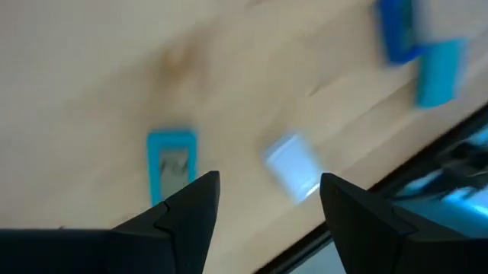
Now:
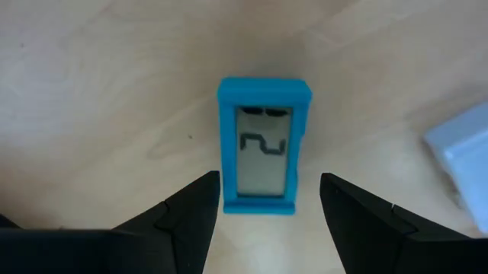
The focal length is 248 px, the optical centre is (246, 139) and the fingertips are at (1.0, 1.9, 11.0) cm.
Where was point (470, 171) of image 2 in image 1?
[283, 166]
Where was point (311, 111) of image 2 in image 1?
[201, 143]
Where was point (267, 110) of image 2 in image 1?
[175, 147]
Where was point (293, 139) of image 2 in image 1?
[190, 161]
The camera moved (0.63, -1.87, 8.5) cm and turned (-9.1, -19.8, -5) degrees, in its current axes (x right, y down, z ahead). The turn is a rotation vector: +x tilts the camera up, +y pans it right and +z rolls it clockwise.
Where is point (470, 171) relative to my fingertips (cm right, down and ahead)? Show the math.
Match in image 1: (283, 166)
Lens distortion: small
Without the rotation = (283, 166) rotated by (9.1, 19.8, 5) degrees = (378, 135)
Shift in x = 378 - 470 = -92 px
Pixels from centre = 378 - 246 = 132 px
Depth = (focal length * move right - pixels from centre * move ahead) / shift = (248 * 0.63 - 132 * 8.5) / (-92) = (156.24 - 1122) / (-92) = -965.76 / (-92) = 10.5 cm
Right of the camera = (x - centre x) * depth / focal length = (470 - 246) * 10.5 / 248 = 9.5 cm
Down from the camera = (y - centre y) * depth / focal length = (171 - 139) * 10.5 / 248 = 1.4 cm
From the fingertips = (right, down, depth) - fingertips = (9.5, 1.4, 10.5) - (1.0, 1.9, 11.0) = (8.5, -0.5, -0.5) cm
Between the fingers? no
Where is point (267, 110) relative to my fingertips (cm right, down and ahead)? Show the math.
Match in image 1: (175, 147)
Lens distortion: small
Without the rotation = (175, 147) rotated by (9.1, 19.8, 5) degrees = (264, 105)
Shift in y = 105 - 110 = -5 px, too small to triangulate
Estimated depth ≈ 9.6 cm
Right of the camera = (x - centre x) * depth / focal length = (267 - 246) * 9.6 / 248 = 0.8 cm
Down from the camera = (y - centre y) * depth / focal length = (110 - 139) * 9.6 / 248 = -1.1 cm
From the fingertips = (right, down, depth) - fingertips = (0.8, -1.1, 9.6) - (1.0, 1.9, 11.0) = (-0.2, -3.0, -1.4) cm
Between the fingers? no
